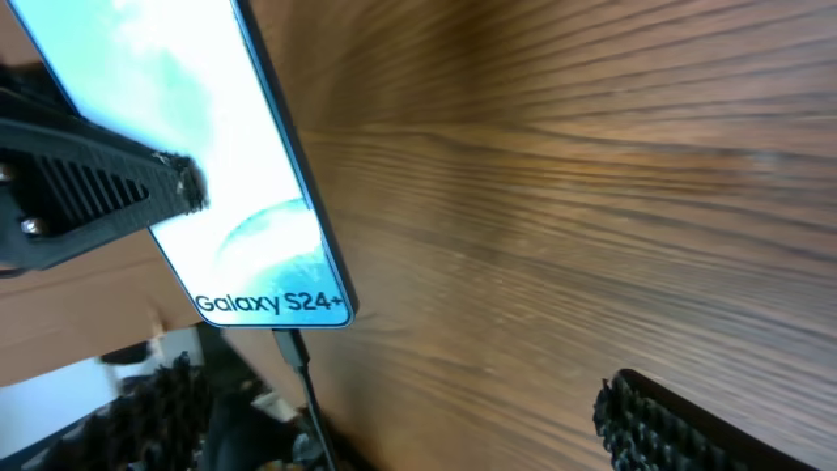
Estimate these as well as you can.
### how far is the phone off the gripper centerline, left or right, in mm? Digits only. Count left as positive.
+78

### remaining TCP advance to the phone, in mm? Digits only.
65

